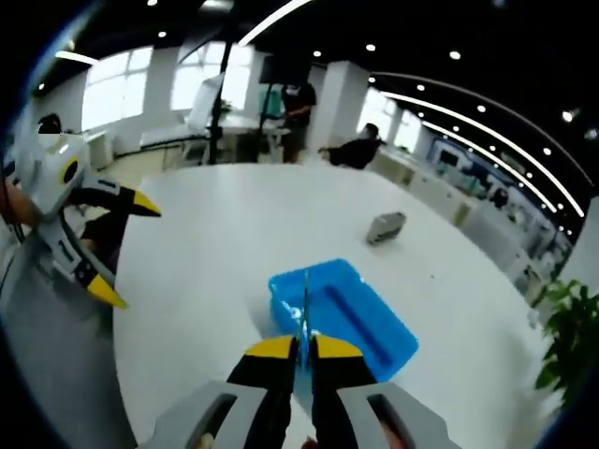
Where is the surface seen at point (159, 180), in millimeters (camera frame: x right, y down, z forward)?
(-435, -180, 476)

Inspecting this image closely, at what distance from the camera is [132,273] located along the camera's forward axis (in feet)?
0.733

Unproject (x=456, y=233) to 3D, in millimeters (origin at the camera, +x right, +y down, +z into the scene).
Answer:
(679, -25, 686)

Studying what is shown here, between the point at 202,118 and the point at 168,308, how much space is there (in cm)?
66.7

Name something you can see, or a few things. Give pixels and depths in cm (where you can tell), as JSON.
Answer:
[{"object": "white table", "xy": [207, 243], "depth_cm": 32.1}, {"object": "tweezers", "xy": [305, 303]}, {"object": "blue container", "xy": [365, 327], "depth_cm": 24.9}]

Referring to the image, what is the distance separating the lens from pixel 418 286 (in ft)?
1.165

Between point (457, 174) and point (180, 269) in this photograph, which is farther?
point (457, 174)

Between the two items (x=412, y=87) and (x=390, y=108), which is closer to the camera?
(x=412, y=87)

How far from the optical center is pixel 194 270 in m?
0.268

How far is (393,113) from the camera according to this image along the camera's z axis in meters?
4.243

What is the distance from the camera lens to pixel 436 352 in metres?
0.231

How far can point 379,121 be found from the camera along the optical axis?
4296 mm

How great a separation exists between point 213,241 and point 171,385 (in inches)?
9.79

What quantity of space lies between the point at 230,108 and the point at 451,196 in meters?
3.208

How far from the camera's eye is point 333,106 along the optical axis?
302.5 cm

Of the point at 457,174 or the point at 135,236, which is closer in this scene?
the point at 135,236

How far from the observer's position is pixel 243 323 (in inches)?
8.90

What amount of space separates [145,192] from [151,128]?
3945 mm
